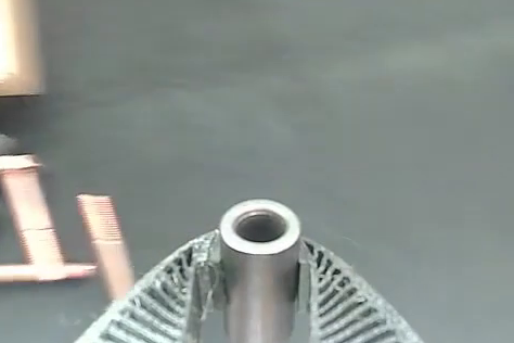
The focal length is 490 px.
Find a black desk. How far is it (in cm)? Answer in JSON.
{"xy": [436, 83], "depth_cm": 32.7}
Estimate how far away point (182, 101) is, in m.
0.32
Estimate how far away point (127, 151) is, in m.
0.31
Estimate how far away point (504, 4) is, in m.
0.34
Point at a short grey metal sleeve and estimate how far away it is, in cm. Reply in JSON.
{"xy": [260, 294], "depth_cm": 12.2}
